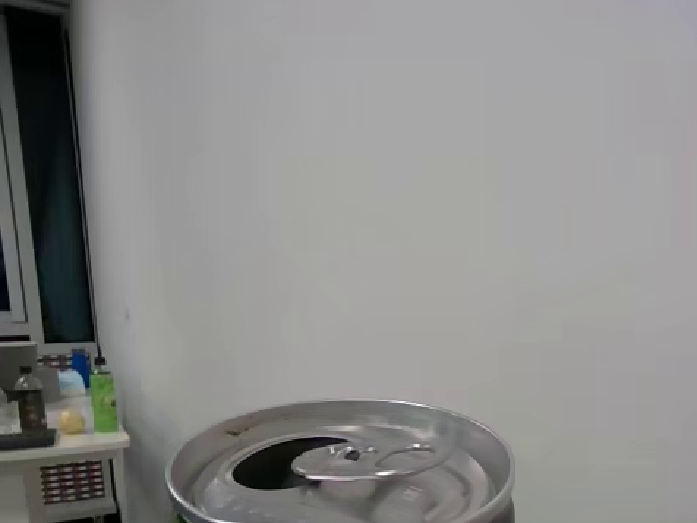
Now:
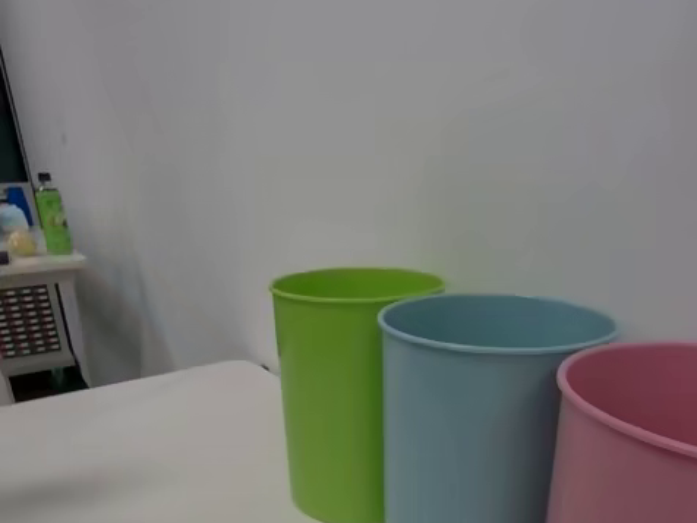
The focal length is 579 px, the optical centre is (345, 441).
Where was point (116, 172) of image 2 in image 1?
[168, 356]
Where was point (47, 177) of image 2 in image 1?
[103, 362]
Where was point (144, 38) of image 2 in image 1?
[201, 254]
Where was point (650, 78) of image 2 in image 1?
out of view
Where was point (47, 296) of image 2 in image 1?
hidden
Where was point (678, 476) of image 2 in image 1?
out of view
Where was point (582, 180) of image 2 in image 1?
out of view
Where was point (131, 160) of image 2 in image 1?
[181, 350]
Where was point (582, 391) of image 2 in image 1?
out of view
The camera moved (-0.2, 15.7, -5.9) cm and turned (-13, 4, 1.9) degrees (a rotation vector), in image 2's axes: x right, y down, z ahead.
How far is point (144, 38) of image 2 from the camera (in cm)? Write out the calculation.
In image 1: (201, 254)
Lens distortion: too large to triangulate
Estimated depth ≈ 113.3 cm
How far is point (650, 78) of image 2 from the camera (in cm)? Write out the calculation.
In image 1: out of view, so can't triangulate
Estimated depth ≈ 36.2 cm
